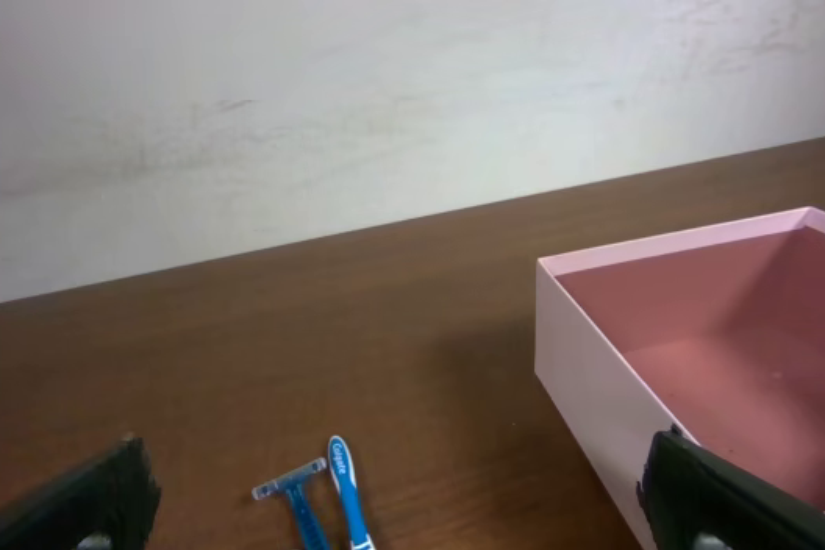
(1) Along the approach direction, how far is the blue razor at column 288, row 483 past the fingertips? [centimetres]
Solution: 14.3 centimetres
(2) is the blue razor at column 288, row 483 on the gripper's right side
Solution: no
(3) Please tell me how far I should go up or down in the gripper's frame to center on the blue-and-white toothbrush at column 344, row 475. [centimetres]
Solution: 15.8 centimetres down
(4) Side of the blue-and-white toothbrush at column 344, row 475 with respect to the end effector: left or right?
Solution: left
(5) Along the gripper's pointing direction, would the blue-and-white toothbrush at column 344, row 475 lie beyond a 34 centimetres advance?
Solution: no
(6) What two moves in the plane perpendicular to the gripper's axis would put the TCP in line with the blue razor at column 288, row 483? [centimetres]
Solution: 6.6 centimetres left, 16.4 centimetres down
